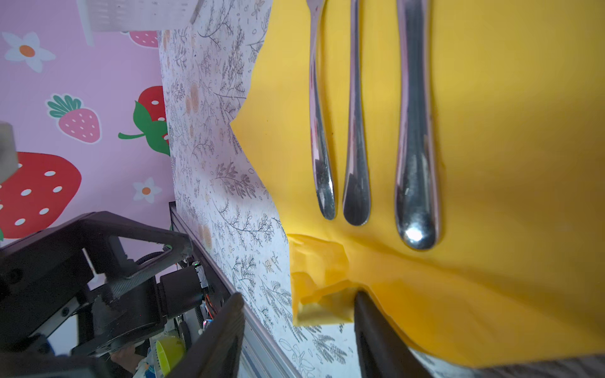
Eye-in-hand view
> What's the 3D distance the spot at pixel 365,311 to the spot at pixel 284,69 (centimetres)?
13.5cm
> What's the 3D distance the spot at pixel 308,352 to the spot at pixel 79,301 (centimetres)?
18.3cm
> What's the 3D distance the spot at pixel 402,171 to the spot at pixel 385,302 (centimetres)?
5.9cm
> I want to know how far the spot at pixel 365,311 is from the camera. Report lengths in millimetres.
81mm
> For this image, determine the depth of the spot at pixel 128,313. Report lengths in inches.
10.7in
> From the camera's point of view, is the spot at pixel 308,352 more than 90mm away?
yes
